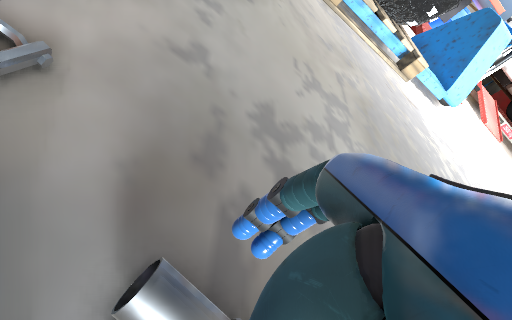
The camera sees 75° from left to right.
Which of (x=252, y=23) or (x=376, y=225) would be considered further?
(x=252, y=23)

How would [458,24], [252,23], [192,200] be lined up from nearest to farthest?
[192,200]
[252,23]
[458,24]

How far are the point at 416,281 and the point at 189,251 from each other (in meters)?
0.226

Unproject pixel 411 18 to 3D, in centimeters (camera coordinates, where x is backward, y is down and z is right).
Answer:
(-143.9, -60.7, 66.7)

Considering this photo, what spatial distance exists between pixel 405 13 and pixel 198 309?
61.29 inches

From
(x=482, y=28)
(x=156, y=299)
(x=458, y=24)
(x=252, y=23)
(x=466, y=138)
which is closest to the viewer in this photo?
(x=156, y=299)

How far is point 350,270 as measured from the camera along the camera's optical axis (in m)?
0.078

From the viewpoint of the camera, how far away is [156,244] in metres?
0.251

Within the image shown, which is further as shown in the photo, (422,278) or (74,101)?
(74,101)

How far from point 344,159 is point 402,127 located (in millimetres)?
978

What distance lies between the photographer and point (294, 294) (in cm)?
8.3

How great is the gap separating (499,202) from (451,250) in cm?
1.6

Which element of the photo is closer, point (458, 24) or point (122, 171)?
point (122, 171)

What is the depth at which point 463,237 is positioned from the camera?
0.204ft

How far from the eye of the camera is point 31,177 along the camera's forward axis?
0.709 feet

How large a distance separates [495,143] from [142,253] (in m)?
4.229

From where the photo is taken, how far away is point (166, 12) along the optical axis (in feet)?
1.439

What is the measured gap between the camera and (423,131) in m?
1.197

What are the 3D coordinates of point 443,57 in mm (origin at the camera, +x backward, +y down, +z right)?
(-1830, -559, 1022)

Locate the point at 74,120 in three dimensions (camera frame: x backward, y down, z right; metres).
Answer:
(-0.260, -0.031, -0.141)

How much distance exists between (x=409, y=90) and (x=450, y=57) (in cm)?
53.4

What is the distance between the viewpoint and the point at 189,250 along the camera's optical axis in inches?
10.53

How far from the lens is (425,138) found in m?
1.154
